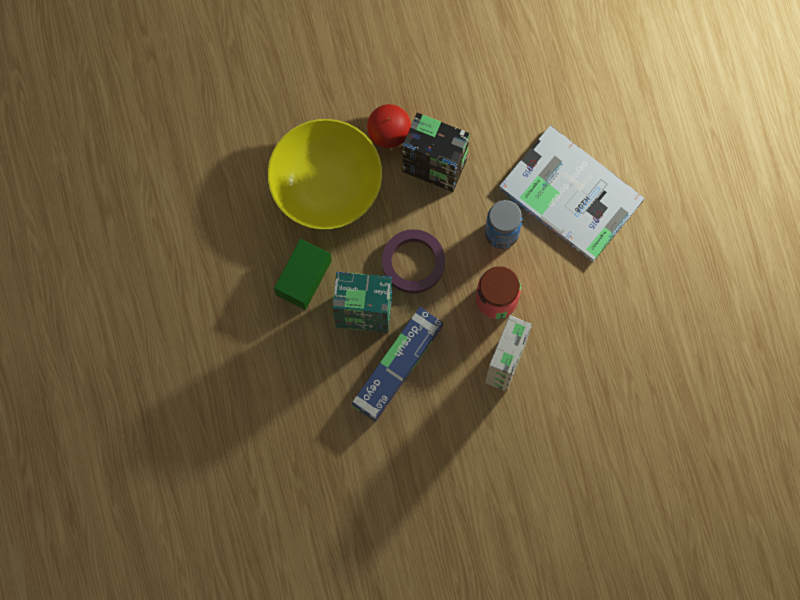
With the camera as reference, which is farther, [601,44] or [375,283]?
[601,44]

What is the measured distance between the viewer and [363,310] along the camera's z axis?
10.479 ft

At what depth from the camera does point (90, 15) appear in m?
3.477

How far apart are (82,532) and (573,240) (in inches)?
38.41

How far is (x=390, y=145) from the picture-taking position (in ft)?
11.086

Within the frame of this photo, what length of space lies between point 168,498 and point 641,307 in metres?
0.875

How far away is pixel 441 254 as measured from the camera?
11.015 ft

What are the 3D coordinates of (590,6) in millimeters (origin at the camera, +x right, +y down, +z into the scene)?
(341, -525, 3478)

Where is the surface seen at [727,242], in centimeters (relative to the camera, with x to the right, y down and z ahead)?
(57.0, -10.0, 338.5)

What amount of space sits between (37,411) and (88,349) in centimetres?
13.7

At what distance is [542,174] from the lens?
11.119 ft

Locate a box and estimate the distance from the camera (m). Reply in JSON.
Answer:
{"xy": [435, 152], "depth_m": 3.252}

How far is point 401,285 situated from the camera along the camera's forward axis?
3.346m

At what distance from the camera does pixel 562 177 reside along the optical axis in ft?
11.115

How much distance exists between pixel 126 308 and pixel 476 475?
0.669 m

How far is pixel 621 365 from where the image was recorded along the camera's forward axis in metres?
3.340
